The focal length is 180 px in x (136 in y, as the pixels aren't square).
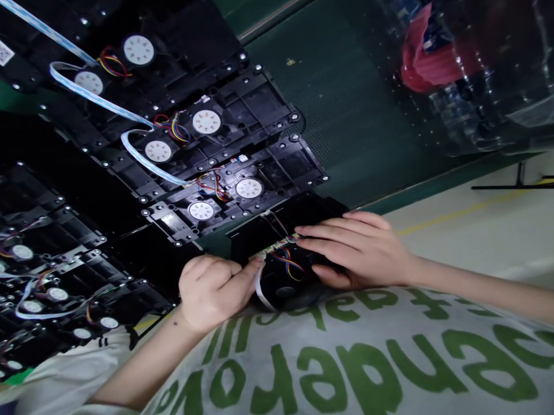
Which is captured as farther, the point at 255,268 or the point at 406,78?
the point at 406,78

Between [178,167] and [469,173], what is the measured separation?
464mm

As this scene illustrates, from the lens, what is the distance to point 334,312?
0.445ft

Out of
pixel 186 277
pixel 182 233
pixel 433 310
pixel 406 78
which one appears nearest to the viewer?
pixel 433 310

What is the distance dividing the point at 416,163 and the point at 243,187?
332 mm

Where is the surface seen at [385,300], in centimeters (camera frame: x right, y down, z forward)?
(7.7, 8.8, 14.2)

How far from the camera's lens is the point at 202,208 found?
0.565 feet

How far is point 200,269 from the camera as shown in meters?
0.172

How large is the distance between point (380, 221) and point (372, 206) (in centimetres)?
18.8

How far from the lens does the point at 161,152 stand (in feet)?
0.505

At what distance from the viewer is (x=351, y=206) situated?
1.186 feet

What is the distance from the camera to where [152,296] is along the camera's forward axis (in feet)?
0.783

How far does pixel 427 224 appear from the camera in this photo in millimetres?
1208

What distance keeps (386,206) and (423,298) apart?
0.259 m

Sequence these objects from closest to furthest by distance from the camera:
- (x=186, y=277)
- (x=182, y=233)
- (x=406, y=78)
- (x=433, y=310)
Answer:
1. (x=433, y=310)
2. (x=186, y=277)
3. (x=182, y=233)
4. (x=406, y=78)

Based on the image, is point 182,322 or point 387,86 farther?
point 387,86

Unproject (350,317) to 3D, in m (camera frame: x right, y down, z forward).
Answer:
(0.049, 0.098, 0.130)

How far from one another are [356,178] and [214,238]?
1.068ft

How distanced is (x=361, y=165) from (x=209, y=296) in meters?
0.347

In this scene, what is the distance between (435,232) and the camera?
122.6 centimetres

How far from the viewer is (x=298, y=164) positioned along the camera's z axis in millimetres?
193

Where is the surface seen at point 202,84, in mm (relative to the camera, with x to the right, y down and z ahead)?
(-71, -154, 165)
